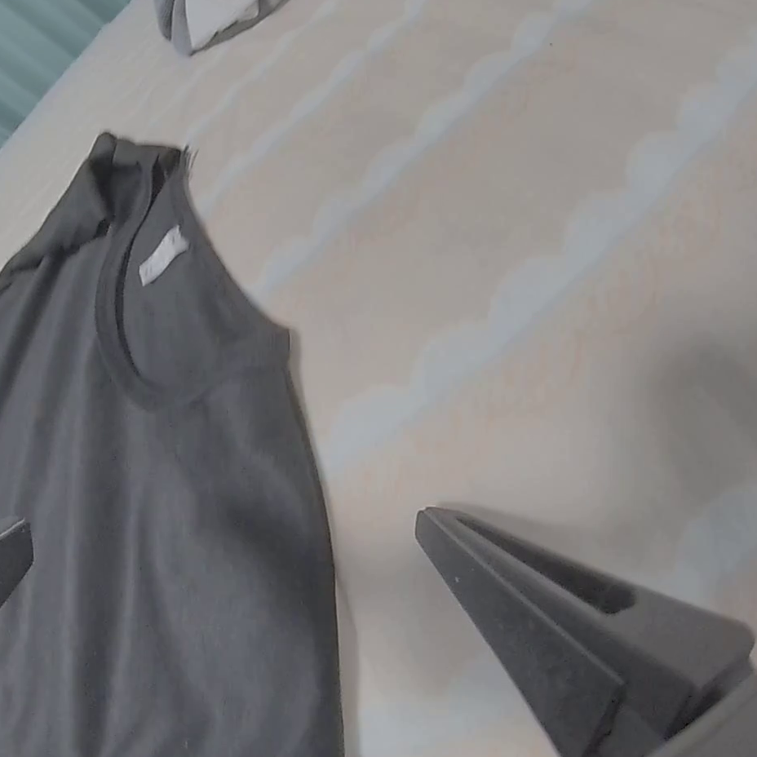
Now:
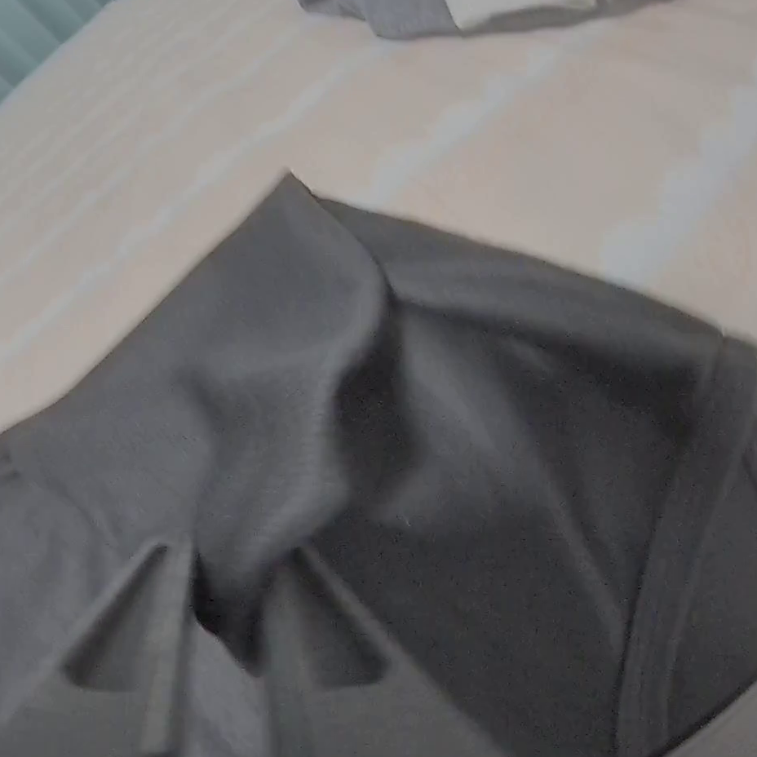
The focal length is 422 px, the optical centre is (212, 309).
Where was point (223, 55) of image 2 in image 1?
[133, 74]
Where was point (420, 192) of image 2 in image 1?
[154, 131]
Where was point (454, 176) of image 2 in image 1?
[166, 121]
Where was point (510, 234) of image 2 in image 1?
[168, 138]
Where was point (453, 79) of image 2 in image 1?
[189, 75]
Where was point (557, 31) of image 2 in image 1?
[239, 34]
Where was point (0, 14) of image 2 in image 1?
[21, 39]
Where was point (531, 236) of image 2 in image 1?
[173, 136]
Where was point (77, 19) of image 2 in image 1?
[86, 37]
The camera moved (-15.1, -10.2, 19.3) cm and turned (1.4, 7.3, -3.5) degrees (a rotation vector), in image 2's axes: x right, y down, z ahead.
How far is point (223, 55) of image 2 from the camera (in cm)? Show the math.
Match in image 1: (133, 74)
Lens distortion: too large to triangulate
Estimated depth ≈ 28.3 cm
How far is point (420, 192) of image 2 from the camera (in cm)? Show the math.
Match in image 1: (154, 131)
Lens distortion: too large to triangulate
Estimated depth ≈ 13.3 cm
